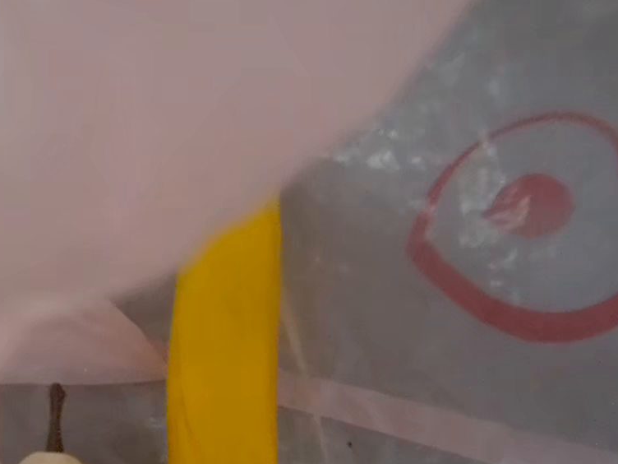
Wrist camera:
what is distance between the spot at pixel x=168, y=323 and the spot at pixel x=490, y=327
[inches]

3.1

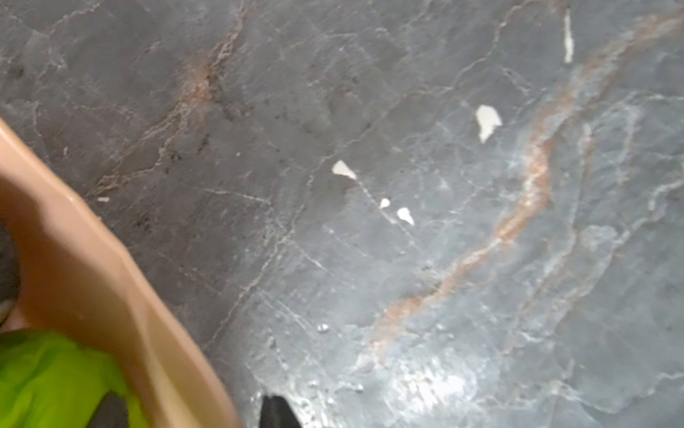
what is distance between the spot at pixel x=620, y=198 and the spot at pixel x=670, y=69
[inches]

1.6

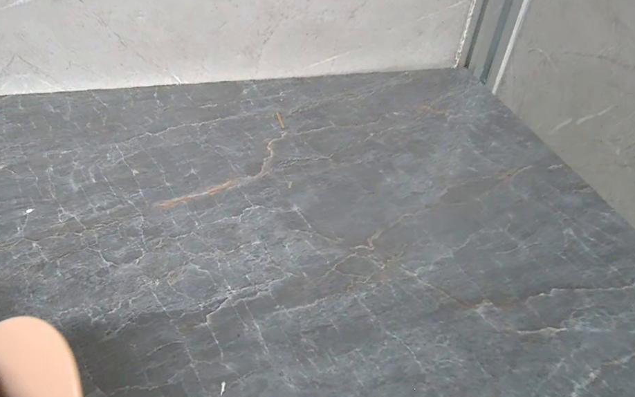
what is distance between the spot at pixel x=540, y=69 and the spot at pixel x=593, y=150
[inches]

3.5

